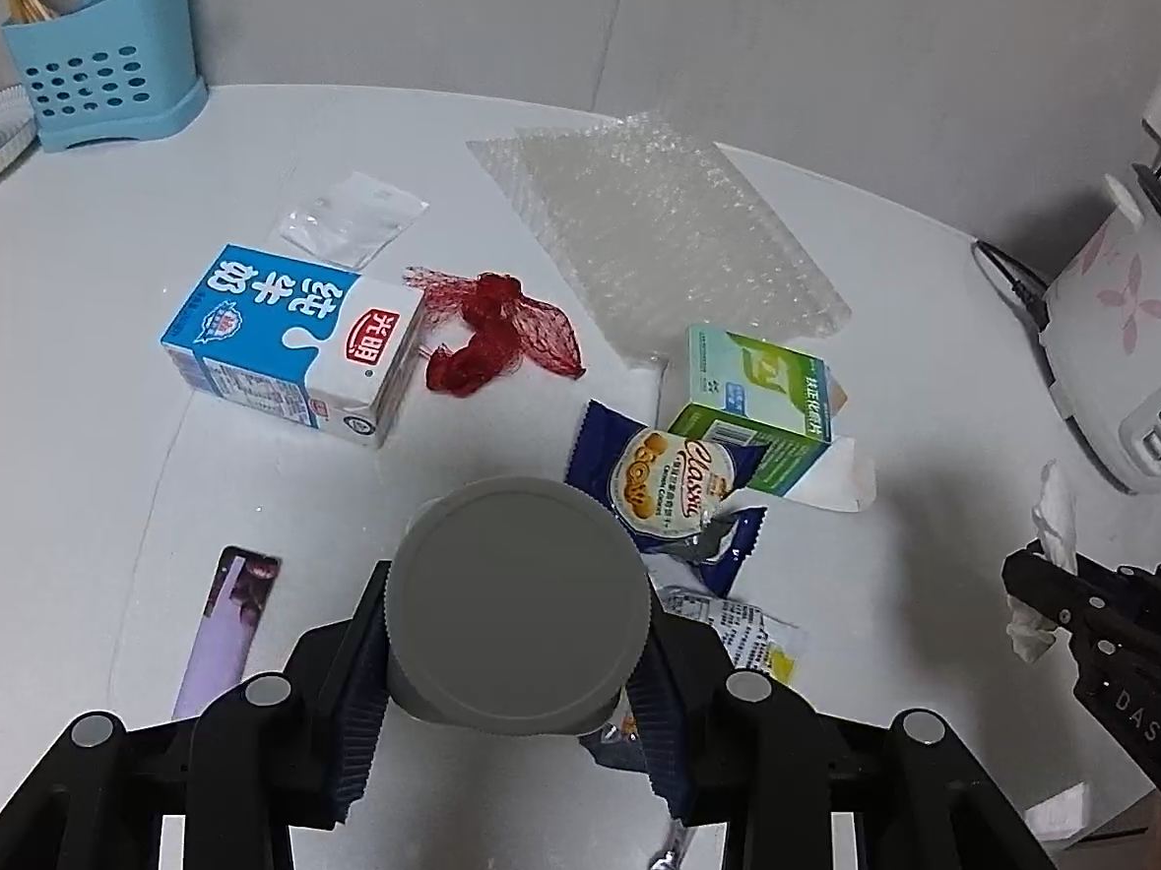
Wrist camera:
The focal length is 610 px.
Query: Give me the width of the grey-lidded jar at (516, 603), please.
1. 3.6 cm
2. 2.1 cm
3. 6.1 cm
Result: 1. 3.6 cm
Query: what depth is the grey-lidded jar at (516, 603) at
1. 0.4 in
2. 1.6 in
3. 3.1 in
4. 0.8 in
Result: 3. 3.1 in
